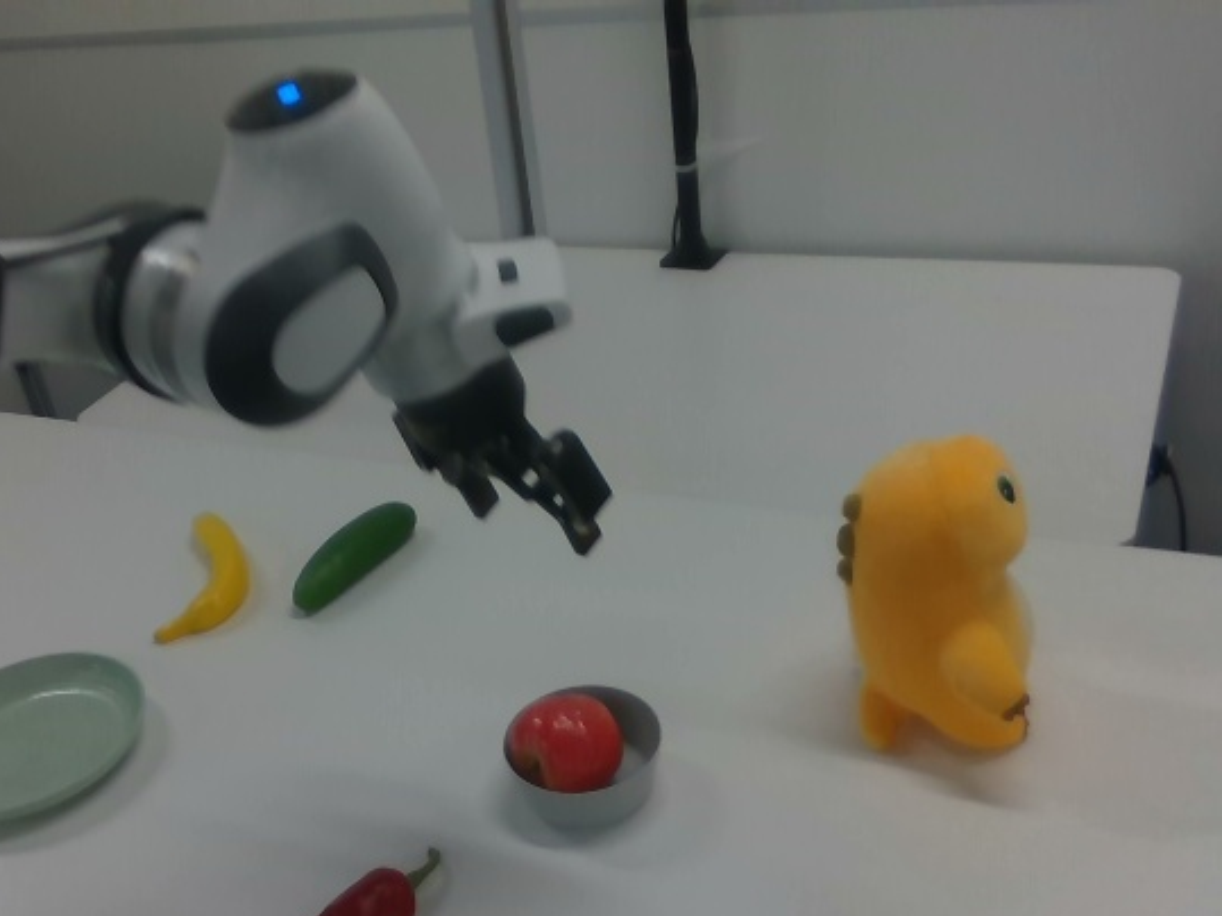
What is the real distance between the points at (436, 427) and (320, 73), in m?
0.211
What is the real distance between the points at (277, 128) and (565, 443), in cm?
25.2
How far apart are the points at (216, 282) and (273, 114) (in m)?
0.085
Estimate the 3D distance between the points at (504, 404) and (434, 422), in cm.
4.2
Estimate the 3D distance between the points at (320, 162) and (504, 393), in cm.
19.1
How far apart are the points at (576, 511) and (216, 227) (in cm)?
27.9
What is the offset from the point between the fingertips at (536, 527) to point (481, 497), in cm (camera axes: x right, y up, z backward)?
-3.6, 2.0, -1.8
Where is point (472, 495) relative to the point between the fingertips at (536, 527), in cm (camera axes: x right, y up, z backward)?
-4.2, 2.1, -1.0
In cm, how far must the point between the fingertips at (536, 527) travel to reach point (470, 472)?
5.7
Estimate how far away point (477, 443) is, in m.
0.803
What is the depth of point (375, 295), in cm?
68.1
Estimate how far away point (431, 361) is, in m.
0.749
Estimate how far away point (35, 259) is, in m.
0.686
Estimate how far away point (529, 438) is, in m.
0.820
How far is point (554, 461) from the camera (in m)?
0.798
